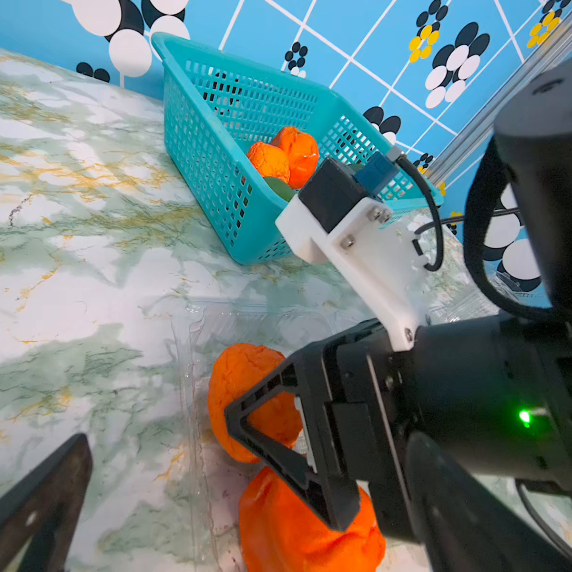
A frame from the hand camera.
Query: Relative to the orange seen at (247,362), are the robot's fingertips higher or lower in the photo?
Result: lower
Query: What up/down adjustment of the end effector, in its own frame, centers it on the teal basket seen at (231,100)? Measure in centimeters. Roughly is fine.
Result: up by 8 cm
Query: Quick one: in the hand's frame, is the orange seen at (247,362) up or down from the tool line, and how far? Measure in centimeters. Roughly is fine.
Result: down by 6 cm
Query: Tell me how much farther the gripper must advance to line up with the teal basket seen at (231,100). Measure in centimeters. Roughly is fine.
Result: 43 cm
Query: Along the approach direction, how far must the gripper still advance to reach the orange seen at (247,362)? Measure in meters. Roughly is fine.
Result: 0.10 m
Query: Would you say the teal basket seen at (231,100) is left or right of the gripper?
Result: left
